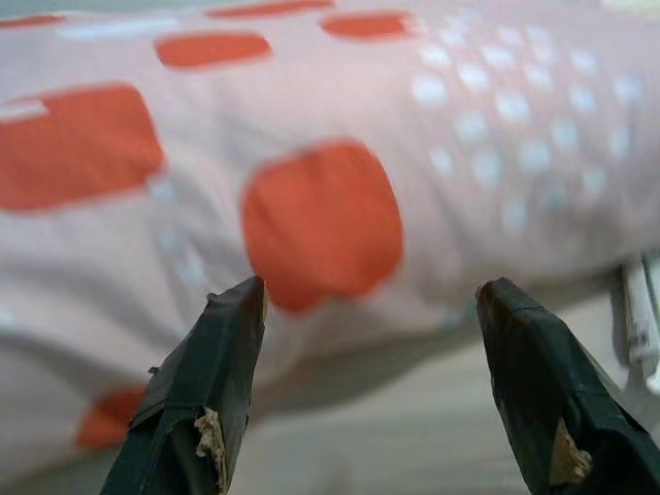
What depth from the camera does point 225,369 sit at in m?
0.071

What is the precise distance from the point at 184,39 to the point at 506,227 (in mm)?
174

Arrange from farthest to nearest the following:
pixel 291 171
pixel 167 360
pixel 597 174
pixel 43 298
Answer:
pixel 597 174, pixel 291 171, pixel 43 298, pixel 167 360

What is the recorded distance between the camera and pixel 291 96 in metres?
0.176

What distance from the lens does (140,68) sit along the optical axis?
18.2 cm

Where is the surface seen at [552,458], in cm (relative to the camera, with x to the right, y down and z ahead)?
(3.6, 3.6, 6.9)

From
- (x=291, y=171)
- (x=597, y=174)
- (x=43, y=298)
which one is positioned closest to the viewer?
(x=43, y=298)

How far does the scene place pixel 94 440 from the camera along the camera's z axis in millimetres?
159

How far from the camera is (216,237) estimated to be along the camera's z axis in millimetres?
155

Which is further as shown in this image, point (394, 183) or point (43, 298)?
point (394, 183)

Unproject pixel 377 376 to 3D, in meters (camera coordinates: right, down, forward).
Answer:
(0.026, 0.076, 0.239)

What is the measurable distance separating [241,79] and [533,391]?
0.526 feet

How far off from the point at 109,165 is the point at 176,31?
9.5cm

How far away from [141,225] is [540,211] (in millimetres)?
169

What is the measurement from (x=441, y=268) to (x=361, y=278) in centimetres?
3.8

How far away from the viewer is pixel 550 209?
0.193m

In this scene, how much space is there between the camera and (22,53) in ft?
0.627

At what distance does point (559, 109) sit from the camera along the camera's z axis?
197 mm

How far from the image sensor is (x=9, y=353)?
13.1 centimetres

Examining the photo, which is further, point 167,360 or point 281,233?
point 281,233

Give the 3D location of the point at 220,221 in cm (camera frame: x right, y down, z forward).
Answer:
(-4.2, -0.8, 15.6)

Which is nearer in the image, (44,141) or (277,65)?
(44,141)

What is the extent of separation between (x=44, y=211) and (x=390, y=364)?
0.603 ft
